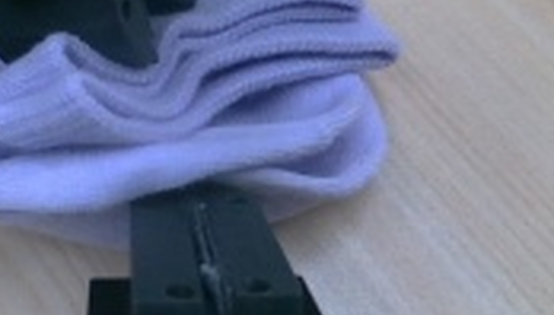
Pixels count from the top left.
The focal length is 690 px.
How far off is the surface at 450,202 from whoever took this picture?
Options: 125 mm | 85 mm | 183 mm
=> 125 mm
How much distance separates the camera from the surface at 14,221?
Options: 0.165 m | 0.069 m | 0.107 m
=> 0.107 m
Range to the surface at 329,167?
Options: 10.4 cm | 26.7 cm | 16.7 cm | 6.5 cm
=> 10.4 cm
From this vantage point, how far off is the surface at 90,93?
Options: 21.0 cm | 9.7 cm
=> 9.7 cm
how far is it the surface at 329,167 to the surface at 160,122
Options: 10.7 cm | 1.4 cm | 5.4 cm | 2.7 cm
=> 2.7 cm
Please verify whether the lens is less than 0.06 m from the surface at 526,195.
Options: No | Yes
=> No
